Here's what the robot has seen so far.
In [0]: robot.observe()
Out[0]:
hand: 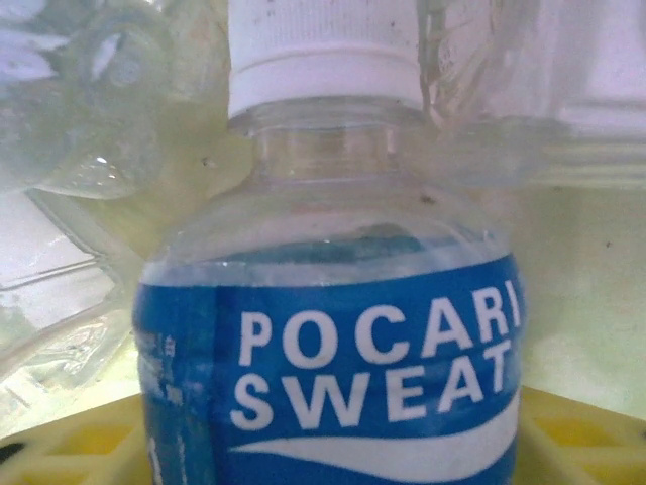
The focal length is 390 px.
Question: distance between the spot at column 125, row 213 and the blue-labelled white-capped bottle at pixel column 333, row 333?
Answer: 7.9 centimeters.

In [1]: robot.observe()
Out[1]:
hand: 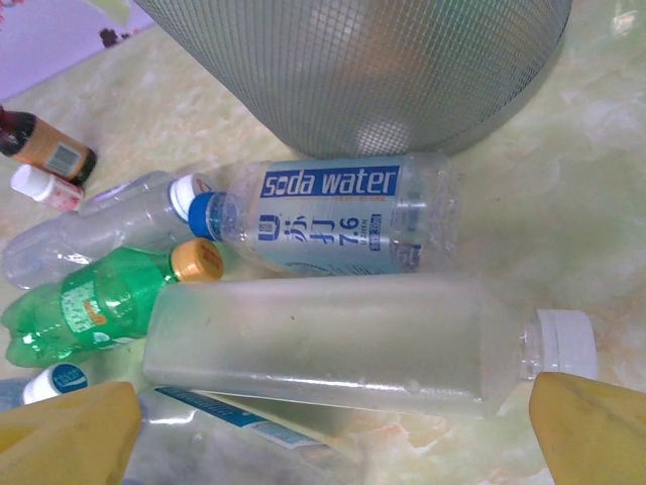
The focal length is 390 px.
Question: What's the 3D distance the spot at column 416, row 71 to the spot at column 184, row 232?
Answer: 17.9 centimeters.

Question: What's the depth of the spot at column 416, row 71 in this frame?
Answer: 17.0 centimeters.

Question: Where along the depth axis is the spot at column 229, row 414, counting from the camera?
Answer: 18.9 centimeters.

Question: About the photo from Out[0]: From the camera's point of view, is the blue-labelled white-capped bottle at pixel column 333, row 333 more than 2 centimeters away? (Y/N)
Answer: Y.

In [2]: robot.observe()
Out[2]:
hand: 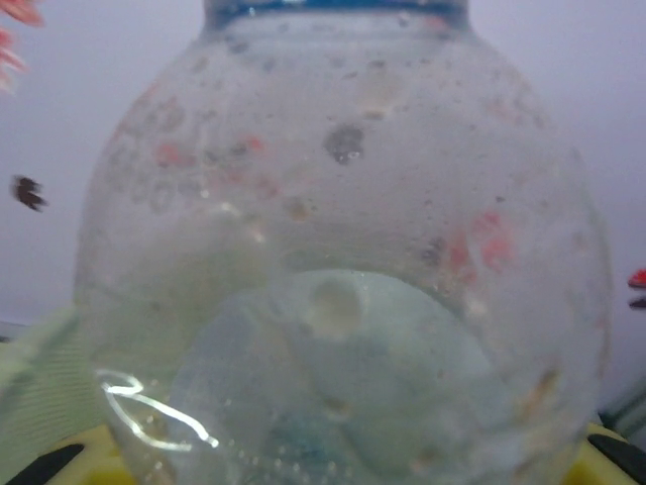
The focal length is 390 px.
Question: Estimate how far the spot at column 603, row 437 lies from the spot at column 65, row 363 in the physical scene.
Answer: 23.9 centimeters.

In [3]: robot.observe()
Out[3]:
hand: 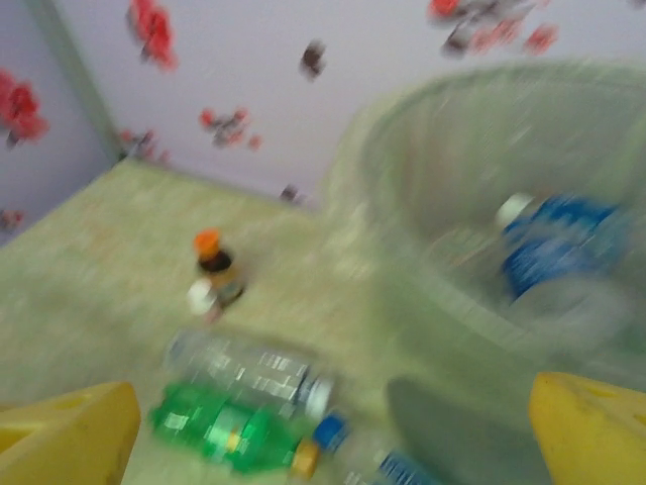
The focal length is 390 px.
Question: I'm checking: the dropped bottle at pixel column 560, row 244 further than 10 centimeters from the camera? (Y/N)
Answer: Y.

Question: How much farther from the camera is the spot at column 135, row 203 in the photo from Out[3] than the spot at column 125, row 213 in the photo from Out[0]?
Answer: 55.8 centimeters.

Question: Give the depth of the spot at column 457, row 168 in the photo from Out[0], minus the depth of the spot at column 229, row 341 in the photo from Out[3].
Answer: -33.1 centimeters.

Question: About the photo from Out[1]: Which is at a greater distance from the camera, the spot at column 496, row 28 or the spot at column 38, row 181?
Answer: The spot at column 38, row 181.

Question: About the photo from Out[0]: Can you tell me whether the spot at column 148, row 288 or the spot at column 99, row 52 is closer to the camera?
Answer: The spot at column 148, row 288.

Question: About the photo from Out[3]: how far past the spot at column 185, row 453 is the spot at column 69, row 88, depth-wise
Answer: 31.4 centimeters.

